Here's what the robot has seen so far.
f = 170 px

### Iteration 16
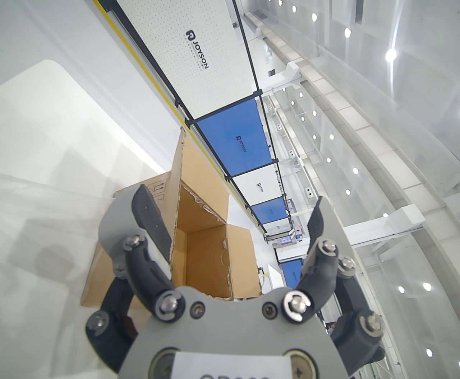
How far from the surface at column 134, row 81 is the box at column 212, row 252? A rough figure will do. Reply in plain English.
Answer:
From the box at column 212, row 252 to the surface at column 134, row 81 it is 6 ft.
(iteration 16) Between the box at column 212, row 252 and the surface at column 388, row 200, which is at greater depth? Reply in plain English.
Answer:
Of the box at column 212, row 252 and the surface at column 388, row 200, the camera is farther from the surface at column 388, row 200.

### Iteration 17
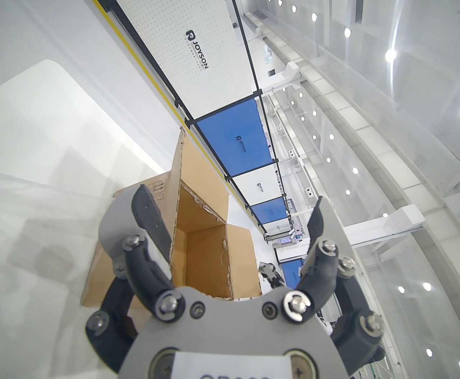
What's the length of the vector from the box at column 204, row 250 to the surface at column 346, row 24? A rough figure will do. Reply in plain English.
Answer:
The actual distance between the box at column 204, row 250 and the surface at column 346, row 24 is close to 21 ft.
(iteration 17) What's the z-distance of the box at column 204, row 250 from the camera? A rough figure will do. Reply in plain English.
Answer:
The camera is separated from the box at column 204, row 250 by 2 ft.
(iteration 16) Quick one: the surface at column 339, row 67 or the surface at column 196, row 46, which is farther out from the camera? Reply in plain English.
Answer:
Checking the surface at column 196, row 46 against the surface at column 339, row 67, the farther from the camera turns out to be the surface at column 339, row 67.
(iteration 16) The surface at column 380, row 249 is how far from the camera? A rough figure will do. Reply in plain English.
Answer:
The surface at column 380, row 249 has a depth from the camera of 17 ft.
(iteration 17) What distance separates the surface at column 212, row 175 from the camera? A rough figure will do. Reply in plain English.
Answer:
Looking through the camera, the surface at column 212, row 175 is about 2 ft away.
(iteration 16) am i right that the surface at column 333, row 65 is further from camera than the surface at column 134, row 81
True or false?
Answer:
True
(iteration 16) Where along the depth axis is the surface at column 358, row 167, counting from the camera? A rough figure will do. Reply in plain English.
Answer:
The camera sees the surface at column 358, row 167 at a depth of 17 ft.
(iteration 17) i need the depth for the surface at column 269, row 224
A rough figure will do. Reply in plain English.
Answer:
Seen from the camera, the surface at column 269, row 224 lies at a depth of 18 ft.
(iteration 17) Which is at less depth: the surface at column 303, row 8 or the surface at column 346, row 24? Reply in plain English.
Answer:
Comparing the surface at column 303, row 8 with the surface at column 346, row 24, the nearer to the camera is the surface at column 346, row 24.
